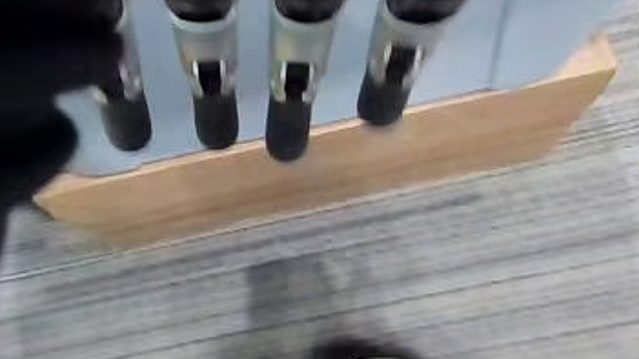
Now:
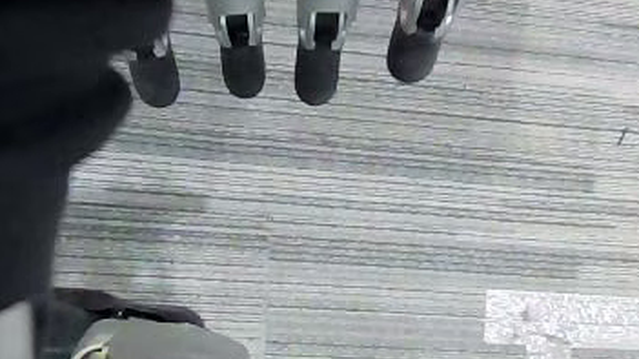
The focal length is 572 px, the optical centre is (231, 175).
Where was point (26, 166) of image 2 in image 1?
on the gripper
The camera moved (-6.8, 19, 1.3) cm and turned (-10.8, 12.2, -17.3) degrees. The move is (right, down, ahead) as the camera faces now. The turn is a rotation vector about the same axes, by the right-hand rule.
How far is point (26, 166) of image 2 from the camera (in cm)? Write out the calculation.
In image 1: it moves with the camera, so can't triangulate
Depth by eye ≈ 5.0 cm
